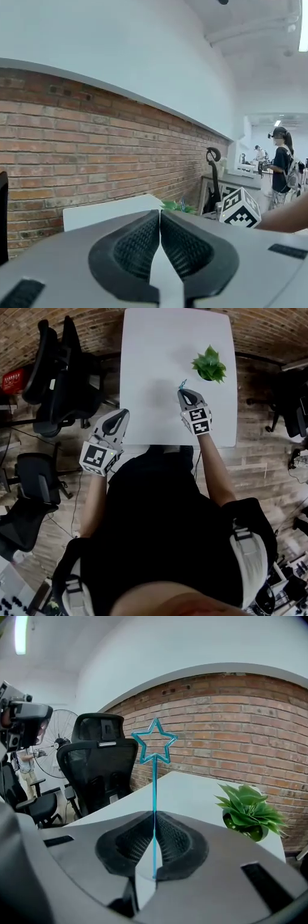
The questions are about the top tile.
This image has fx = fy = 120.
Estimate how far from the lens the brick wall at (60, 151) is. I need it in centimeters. 54.9cm
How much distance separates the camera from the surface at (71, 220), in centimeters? 48.9cm
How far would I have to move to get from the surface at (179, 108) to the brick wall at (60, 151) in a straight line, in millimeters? 880mm
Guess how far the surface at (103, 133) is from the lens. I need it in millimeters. 706mm
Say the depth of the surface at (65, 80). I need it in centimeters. 50.9cm
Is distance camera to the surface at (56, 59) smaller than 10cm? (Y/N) N
